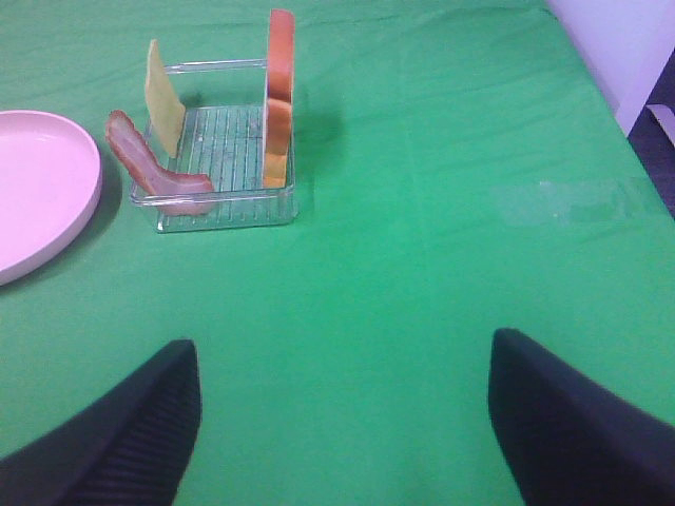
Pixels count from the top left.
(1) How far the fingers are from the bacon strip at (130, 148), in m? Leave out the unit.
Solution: 0.362
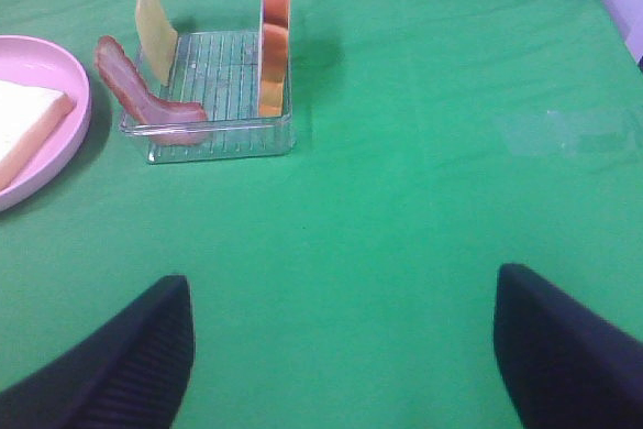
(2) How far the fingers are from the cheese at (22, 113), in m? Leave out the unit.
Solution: 0.436
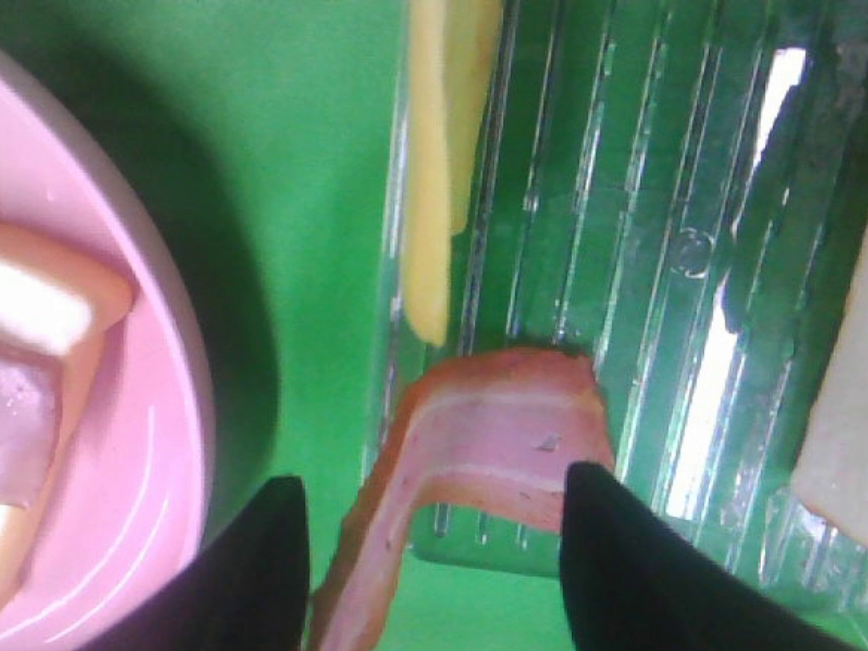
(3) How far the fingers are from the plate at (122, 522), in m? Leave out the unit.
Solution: 0.119
